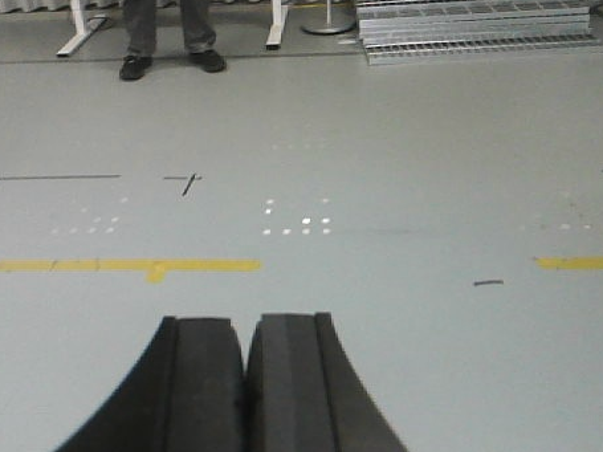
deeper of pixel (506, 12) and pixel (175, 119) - Pixel (506, 12).
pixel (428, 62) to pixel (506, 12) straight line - 0.42 meters.
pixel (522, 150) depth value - 2.06 meters.
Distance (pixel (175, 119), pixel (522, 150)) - 1.18 meters.
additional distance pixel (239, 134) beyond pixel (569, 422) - 1.03 meters.
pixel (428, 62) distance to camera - 2.74 meters.
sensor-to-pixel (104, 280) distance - 1.58 meters.
